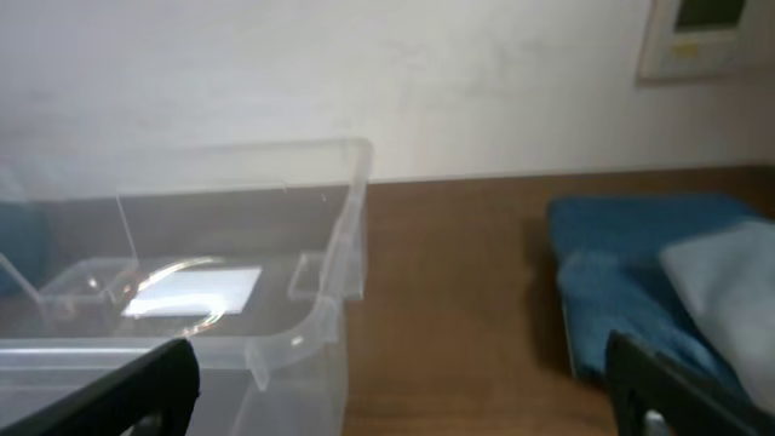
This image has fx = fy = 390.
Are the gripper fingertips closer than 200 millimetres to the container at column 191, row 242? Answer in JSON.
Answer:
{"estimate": false}
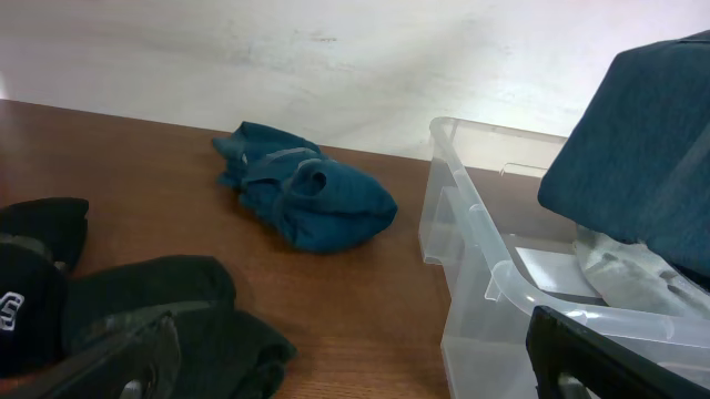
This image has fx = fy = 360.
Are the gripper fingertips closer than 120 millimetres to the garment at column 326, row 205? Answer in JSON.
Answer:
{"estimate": false}
